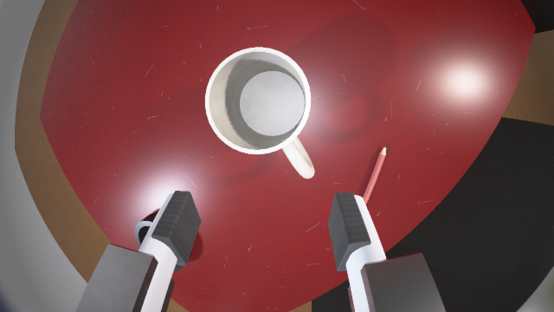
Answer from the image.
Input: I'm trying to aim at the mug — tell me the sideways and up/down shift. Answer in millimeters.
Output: left 11 and up 4
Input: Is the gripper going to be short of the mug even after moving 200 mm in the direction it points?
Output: No
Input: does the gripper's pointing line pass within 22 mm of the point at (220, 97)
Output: No
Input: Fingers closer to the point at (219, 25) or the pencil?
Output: pencil
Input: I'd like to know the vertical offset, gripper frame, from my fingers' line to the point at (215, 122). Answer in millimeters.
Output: up 13
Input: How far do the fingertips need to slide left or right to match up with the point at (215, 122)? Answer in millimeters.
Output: left 38
